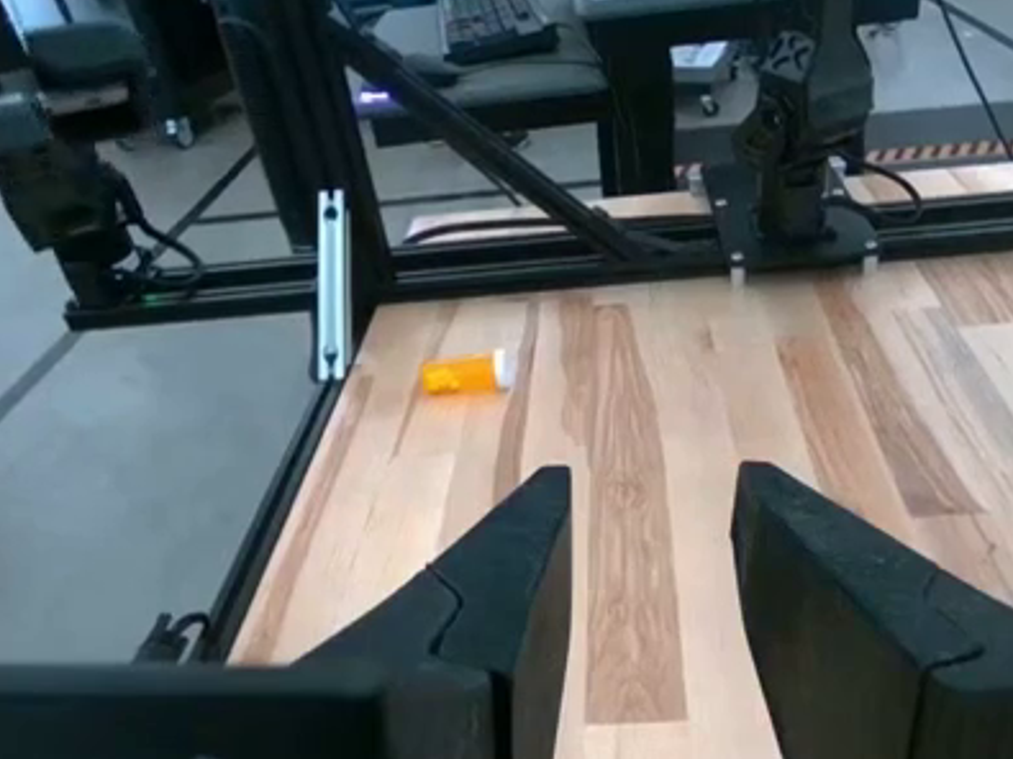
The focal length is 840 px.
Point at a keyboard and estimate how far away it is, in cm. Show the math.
Location: (496, 24)
Opposite edges: (442, 28), (538, 12)
Size in the image = √((538 - 442)² + (28 - 12)²) = 97 px
Physical size ≈ 14.1 cm
Distance from the camera = focal length × physical size / size in the image = 840 × 14.1 / 97 = 122.1 cm
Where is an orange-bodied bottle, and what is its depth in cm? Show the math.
Location: (483, 370)
Opposite edges: (421, 374), (513, 369)
Size in the image = √((513 - 421)² + (374 - 369)²) = 92 px
Physical size ≈ 6.7 cm
Distance from the camera = focal length × physical size / size in the image = 840 × 6.7 / 92 = 61.2 cm
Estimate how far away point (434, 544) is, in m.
0.478
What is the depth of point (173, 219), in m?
3.237
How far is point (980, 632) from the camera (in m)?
0.064
